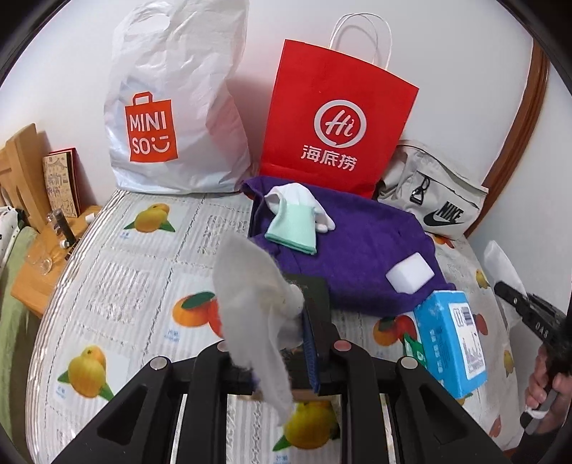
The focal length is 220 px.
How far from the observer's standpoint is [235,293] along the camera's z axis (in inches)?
3.17

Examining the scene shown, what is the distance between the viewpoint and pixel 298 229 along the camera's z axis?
11.58 inches

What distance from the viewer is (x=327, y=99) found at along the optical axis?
0.290 metres

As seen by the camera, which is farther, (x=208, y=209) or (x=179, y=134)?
(x=208, y=209)

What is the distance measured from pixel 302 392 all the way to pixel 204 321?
0.131 meters

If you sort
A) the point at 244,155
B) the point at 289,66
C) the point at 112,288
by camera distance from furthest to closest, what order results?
the point at 244,155, the point at 289,66, the point at 112,288

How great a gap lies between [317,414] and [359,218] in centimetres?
33.6

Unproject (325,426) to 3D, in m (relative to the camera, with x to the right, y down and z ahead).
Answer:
(0.041, 0.197, 0.156)

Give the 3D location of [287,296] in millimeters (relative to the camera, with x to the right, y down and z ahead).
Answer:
(1, 28, 95)

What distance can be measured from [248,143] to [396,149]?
30.2cm

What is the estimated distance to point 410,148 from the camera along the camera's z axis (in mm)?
369

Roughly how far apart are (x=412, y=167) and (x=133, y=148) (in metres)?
0.497

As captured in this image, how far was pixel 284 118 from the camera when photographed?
0.317 meters

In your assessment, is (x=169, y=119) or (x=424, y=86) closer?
(x=169, y=119)

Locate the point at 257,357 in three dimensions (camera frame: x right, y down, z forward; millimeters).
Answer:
(-11, 47, 73)

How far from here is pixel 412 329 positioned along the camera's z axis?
0.261m

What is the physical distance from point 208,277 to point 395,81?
1.308ft

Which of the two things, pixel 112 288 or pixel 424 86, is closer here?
pixel 112 288

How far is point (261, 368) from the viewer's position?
0.070 meters

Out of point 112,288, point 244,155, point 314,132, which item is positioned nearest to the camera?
point 112,288

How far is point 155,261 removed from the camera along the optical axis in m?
0.247

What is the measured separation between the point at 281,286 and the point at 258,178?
0.931ft

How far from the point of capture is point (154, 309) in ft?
0.670
